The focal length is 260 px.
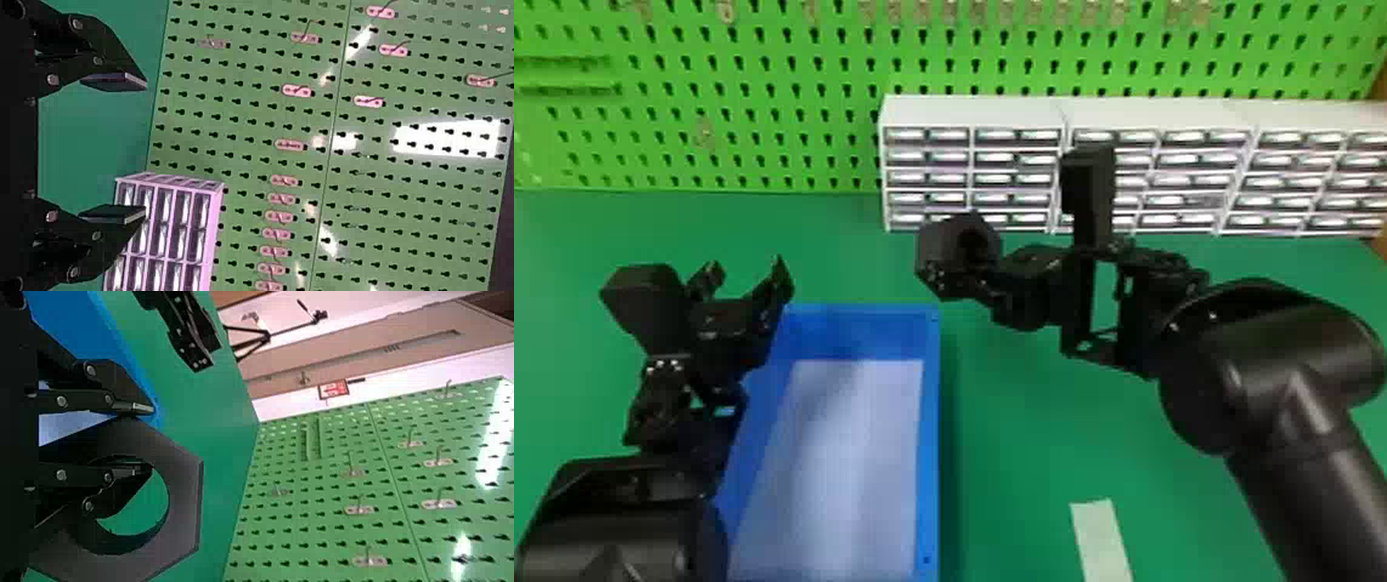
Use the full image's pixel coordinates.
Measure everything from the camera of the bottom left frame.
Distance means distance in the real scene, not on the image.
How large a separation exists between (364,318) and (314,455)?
2.000 meters

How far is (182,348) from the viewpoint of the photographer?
0.280 metres

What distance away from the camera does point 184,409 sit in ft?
2.251

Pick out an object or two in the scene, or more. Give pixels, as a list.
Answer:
- nut (182, 503)

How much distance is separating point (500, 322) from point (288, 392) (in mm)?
1346

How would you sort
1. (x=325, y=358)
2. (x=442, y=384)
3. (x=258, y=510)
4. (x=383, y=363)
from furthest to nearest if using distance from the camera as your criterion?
(x=325, y=358), (x=383, y=363), (x=442, y=384), (x=258, y=510)

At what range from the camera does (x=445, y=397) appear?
101.7cm

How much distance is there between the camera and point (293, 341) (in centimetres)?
252.6

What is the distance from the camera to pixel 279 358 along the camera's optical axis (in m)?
2.267

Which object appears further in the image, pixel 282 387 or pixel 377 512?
pixel 282 387

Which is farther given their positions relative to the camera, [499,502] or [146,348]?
[499,502]

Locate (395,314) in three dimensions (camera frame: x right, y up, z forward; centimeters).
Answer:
(120.5, 109.1, 227.2)

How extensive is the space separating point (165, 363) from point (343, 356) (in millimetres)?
1569

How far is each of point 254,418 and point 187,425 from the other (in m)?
0.574

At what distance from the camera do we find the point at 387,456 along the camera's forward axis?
0.873 m

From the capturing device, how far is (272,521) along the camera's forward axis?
812 millimetres

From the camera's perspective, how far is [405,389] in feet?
4.358

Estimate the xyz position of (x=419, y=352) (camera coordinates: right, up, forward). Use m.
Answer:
(1.001, 0.537, 1.604)
